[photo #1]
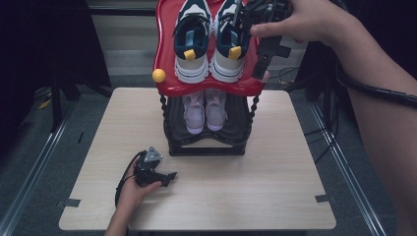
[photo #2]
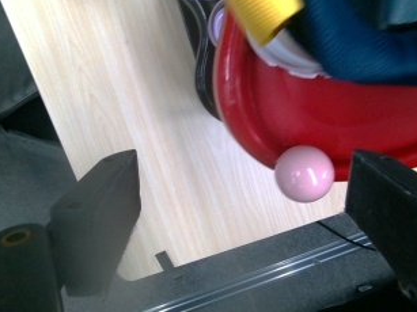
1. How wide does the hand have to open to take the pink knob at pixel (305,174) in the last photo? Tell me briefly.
My estimate is 3.0 cm.
